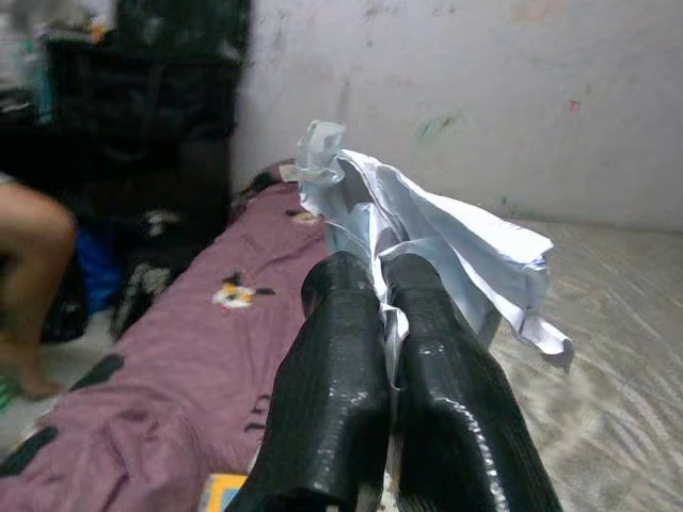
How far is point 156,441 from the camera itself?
1.610 feet

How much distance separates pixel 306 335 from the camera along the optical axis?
6.7 cm

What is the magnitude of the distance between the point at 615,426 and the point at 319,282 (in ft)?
2.393

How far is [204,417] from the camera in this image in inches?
22.46

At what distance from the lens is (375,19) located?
136.0 cm

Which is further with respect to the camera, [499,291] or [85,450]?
[85,450]

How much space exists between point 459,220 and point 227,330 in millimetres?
757

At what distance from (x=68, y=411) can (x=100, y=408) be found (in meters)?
0.046

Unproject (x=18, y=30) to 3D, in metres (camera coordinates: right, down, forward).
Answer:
(-0.971, -0.665, 1.305)

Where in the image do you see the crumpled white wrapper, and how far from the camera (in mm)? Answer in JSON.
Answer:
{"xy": [427, 228], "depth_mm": 117}

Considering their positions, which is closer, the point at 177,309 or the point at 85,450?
the point at 85,450

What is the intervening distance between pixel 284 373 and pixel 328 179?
0.084 metres

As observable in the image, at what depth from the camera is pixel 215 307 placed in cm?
87.8

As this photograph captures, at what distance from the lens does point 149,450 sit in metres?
0.476

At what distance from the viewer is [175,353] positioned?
2.424 ft

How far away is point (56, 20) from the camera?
4.396ft

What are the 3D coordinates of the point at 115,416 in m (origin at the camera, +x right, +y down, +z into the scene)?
(-0.268, 0.196, 0.512)

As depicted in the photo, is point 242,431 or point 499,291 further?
point 242,431
